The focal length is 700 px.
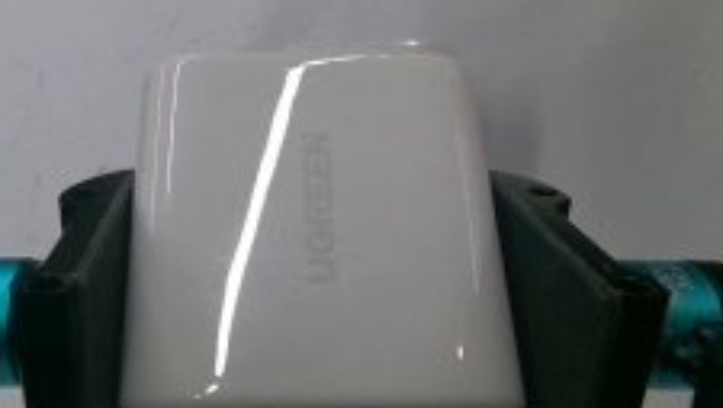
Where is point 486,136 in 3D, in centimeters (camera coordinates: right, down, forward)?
(4.1, -2.3, 25.0)

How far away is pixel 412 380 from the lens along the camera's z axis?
0.078 meters

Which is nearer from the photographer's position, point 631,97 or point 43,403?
point 43,403

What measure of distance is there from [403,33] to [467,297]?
22.7cm

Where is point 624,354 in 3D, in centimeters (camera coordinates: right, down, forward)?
(2.5, 1.5, 7.2)

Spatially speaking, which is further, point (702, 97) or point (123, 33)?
point (123, 33)

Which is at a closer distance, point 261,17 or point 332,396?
point 332,396

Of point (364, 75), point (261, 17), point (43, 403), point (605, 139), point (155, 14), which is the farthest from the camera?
point (155, 14)

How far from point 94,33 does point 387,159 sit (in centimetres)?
30.8

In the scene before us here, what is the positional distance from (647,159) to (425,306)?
0.172m

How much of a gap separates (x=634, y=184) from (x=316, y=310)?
0.172 m

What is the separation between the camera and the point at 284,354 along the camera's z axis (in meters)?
0.076

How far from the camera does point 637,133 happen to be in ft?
0.784

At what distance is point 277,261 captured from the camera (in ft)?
0.263

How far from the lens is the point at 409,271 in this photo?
0.082 m

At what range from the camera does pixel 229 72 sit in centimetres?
9.1

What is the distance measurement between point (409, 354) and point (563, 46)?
216 mm

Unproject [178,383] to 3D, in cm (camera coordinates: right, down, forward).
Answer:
(-2.0, 2.0, 7.3)

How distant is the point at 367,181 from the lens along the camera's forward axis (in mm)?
85

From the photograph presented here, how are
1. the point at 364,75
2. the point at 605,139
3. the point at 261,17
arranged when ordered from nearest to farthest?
the point at 364,75 < the point at 605,139 < the point at 261,17

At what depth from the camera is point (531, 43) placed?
0.276m

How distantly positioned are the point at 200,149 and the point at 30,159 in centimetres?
24.4

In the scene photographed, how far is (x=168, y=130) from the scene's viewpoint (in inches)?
3.41
